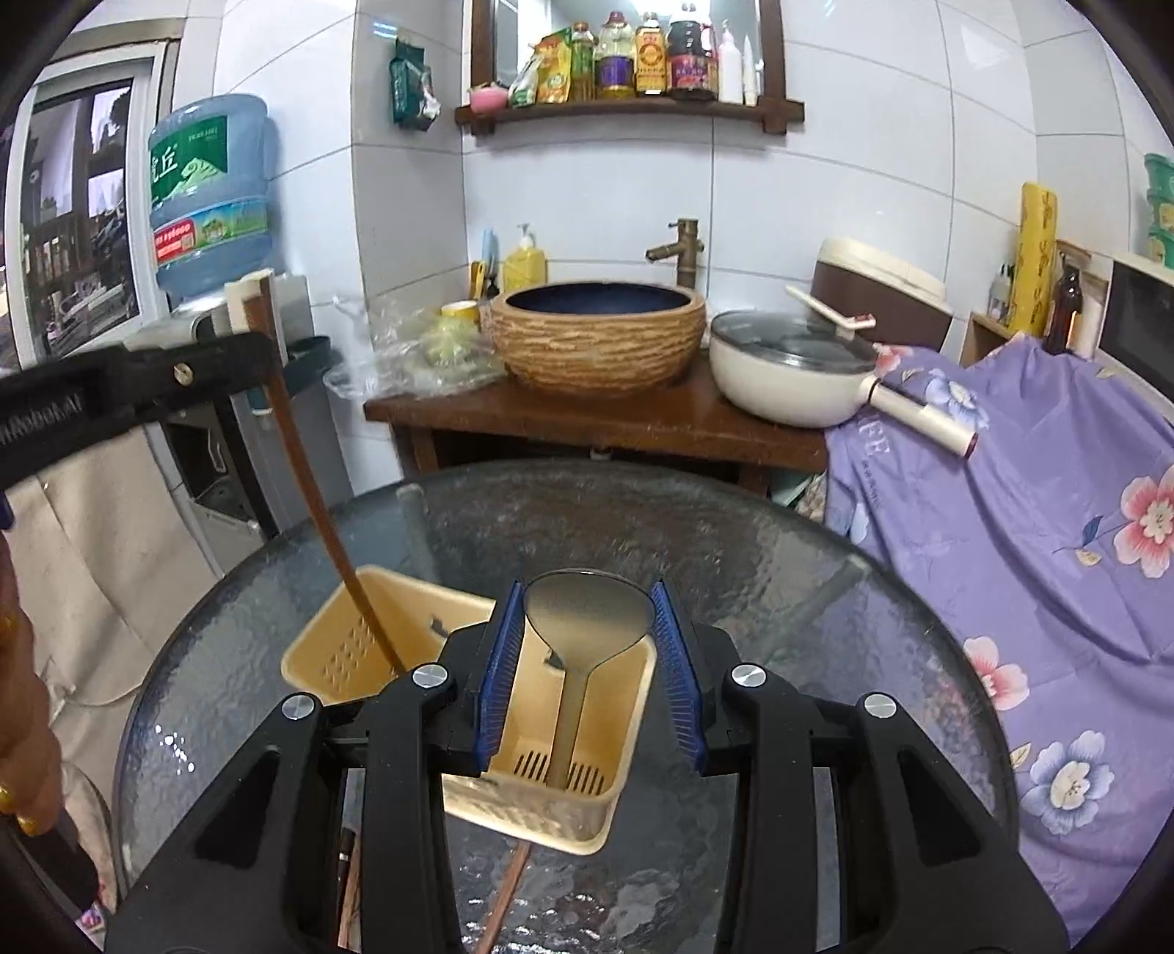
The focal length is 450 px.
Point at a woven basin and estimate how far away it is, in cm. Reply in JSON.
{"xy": [613, 339], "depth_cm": 63.4}
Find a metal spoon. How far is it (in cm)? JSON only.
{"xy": [572, 597], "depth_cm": 12.6}
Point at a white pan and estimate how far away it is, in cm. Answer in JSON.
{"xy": [789, 369], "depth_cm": 56.2}
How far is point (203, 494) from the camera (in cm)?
76.4
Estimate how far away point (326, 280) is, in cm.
70.7
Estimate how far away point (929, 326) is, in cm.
63.3
